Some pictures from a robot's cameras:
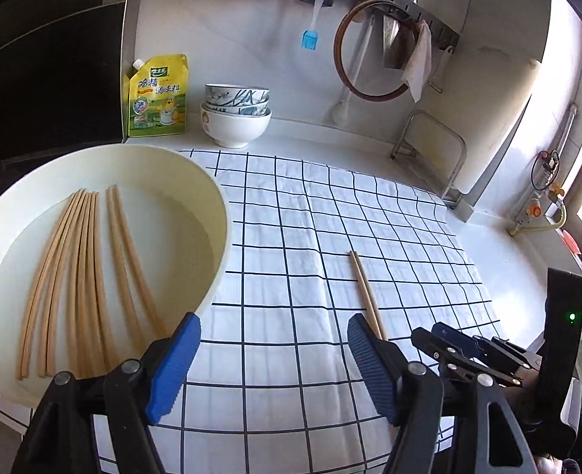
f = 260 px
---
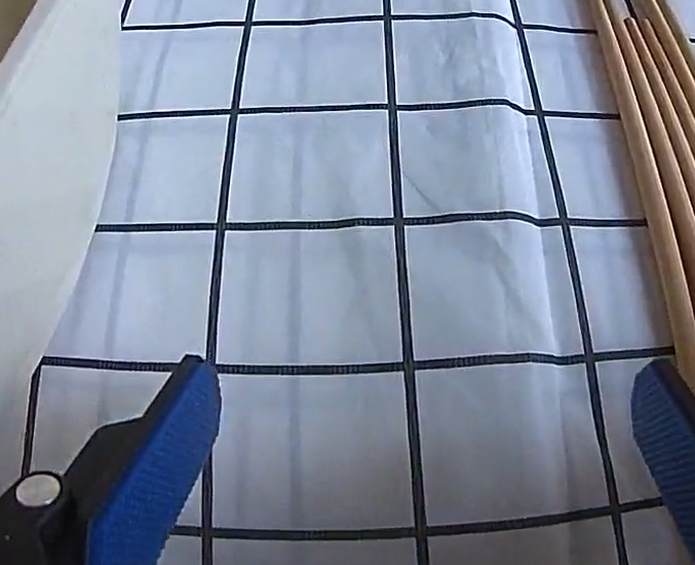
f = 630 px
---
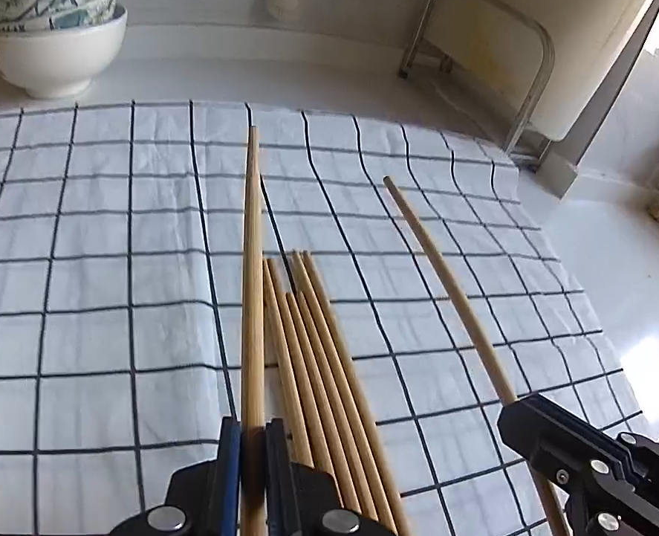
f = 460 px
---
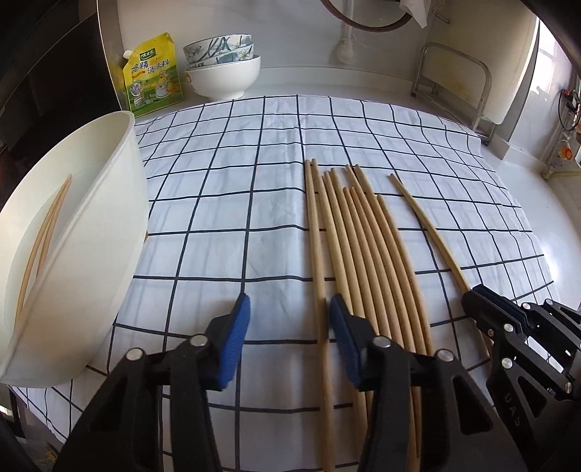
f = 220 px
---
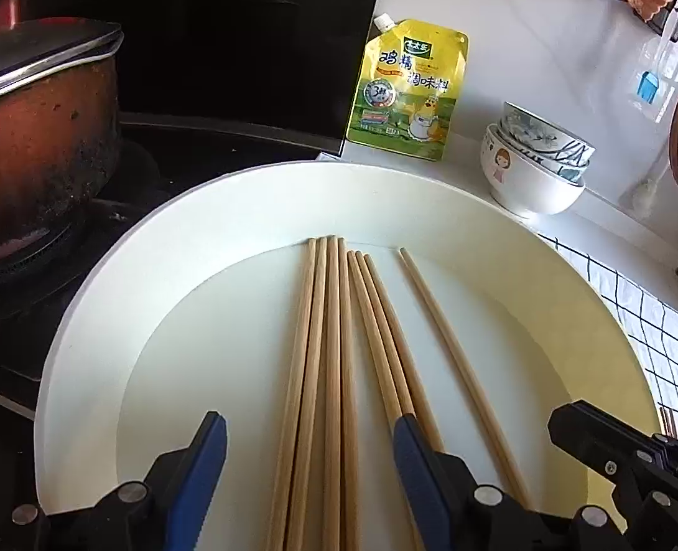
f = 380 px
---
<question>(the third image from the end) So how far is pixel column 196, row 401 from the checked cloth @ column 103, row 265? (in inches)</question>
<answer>3.9 in</answer>
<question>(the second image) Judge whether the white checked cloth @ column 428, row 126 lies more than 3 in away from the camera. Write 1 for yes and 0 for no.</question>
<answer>1</answer>
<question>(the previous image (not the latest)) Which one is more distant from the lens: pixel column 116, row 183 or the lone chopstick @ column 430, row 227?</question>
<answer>the lone chopstick @ column 430, row 227</answer>
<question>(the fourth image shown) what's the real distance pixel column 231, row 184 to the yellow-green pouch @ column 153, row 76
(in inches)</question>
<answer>15.1 in</answer>
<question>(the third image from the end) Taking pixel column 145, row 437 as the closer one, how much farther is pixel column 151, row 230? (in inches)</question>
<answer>3.4 in</answer>
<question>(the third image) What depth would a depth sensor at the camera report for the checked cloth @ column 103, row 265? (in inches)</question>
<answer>9.1 in</answer>
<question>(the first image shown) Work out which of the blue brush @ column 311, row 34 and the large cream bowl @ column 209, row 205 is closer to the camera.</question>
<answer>the large cream bowl</answer>
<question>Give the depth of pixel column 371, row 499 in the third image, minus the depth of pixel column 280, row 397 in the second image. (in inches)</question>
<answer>1.5 in</answer>
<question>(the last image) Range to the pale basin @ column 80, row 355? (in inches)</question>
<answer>4.4 in</answer>
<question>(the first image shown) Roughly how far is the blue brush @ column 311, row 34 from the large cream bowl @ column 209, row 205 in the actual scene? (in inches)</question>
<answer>15.3 in</answer>
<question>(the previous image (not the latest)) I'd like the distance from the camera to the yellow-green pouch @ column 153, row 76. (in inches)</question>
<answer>11.5 in</answer>
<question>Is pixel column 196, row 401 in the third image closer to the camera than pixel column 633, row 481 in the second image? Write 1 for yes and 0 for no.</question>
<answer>0</answer>
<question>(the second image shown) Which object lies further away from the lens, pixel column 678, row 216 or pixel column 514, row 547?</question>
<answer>pixel column 678, row 216</answer>
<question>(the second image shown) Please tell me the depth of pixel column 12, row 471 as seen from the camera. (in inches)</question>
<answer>5.3 in</answer>
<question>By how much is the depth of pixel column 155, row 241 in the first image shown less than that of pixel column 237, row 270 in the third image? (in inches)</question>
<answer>1.4 in</answer>
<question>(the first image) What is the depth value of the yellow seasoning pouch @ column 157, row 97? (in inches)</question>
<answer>16.0 in</answer>
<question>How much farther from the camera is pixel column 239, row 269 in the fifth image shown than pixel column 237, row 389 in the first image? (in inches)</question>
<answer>2.0 in</answer>
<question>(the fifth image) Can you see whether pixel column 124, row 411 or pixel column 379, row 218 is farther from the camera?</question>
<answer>pixel column 379, row 218</answer>
